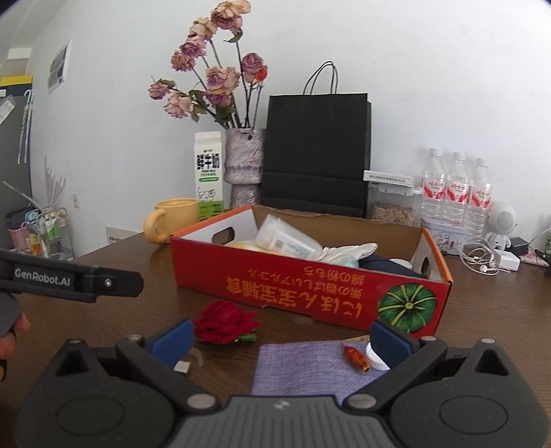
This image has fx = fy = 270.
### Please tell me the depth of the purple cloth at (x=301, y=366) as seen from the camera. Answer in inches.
7.5in

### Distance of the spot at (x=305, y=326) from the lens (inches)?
10.6in

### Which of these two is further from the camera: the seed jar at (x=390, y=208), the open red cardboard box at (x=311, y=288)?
the seed jar

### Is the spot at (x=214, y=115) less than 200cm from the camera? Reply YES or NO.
YES

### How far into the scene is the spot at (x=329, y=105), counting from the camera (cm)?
58.3cm

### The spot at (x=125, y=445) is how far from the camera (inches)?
1.3in

